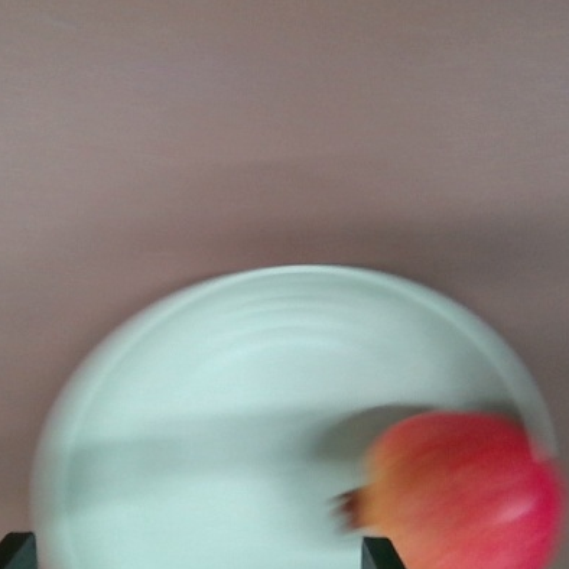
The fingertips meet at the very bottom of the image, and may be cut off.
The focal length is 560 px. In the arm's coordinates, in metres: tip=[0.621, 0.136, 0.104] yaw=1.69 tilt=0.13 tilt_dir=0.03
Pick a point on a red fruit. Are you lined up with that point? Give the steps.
Red fruit: at (471, 504)
Where the gripper would land: (217, 423)
Gap right in the image: about 0.096 m
Gap up in the image: about -0.008 m
Image right, in the arm's axes = (cos(yaw), sin(yaw)) = (cos(1.69), sin(1.69)) = (-0.119, 0.993)
Image up, in the arm's axes = (-sin(yaw), cos(yaw)) = (-0.993, -0.119)
Move = gap right * image right + gap up * image up = 0.096 * (-0.119, 0.993) + (-0.008) * (-0.993, -0.119) = (-0.003, 0.096) m
New position = tip + move = (0.621, 0.136) + (-0.003, 0.096) = (0.618, 0.232) m
Distance to move = sqrt((-0.003)^2 + 0.096^2) = 0.096 m
Lined up (within 0.02 m)? 0.096 >= 0.02, so no
